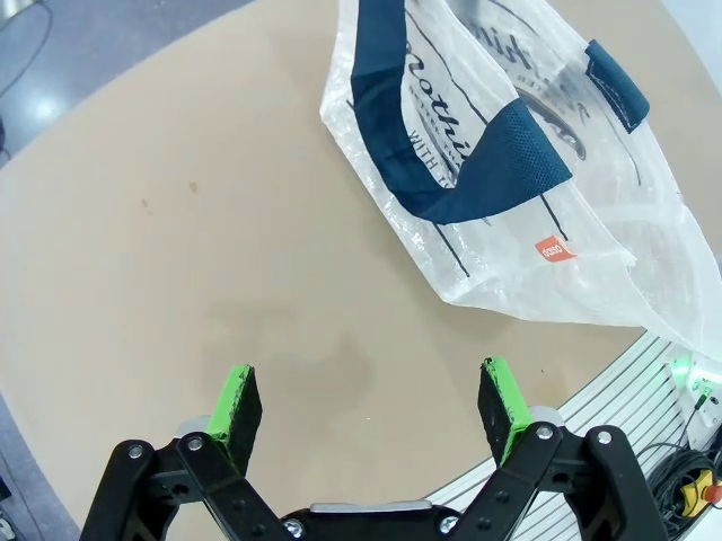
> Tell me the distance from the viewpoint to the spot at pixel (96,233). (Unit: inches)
Around 15.1 inches
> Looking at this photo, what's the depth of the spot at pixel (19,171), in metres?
Around 0.377 metres
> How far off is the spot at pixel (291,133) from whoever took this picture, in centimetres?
Around 40.7 centimetres
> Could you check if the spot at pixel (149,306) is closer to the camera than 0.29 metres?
Nope
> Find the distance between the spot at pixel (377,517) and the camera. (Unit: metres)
Around 0.075 metres
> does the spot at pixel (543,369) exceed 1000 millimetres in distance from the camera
Nope
